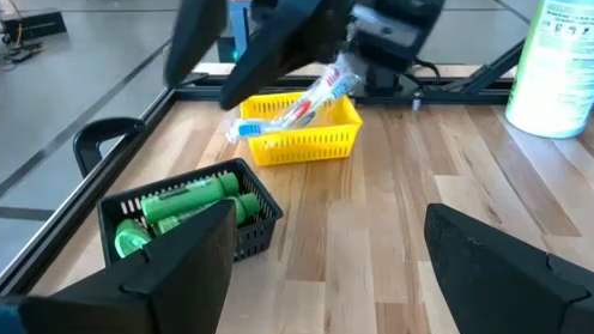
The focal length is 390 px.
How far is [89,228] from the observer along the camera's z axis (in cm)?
43.3

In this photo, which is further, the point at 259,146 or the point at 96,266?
the point at 259,146

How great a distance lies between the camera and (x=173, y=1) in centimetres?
501.1

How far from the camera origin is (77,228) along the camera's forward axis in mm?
432

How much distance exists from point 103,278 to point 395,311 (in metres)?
0.315

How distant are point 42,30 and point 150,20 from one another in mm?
1079

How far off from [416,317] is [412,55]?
8.91 inches

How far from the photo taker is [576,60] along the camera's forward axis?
489 mm

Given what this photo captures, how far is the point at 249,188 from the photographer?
0.417 metres

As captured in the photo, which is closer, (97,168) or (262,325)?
(262,325)

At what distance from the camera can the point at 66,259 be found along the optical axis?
0.395m

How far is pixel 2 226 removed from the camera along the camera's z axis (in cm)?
170.1

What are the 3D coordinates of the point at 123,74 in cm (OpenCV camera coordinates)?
(-140.7, -75.1, 313.8)

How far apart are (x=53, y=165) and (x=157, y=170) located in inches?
76.28

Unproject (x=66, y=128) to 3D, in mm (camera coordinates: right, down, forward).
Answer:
(-1452, -242, 2433)

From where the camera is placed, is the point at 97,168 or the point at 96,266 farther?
the point at 97,168

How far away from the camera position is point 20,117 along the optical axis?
2579mm

